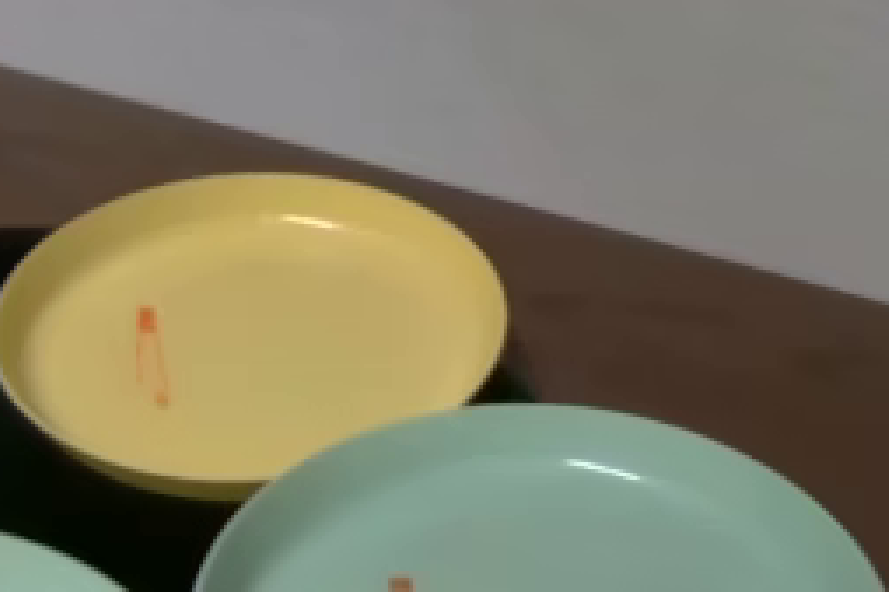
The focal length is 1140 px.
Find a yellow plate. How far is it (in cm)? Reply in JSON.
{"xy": [253, 313], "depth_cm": 43.9}
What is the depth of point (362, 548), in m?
0.33
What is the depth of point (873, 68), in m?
0.56
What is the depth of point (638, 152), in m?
0.61
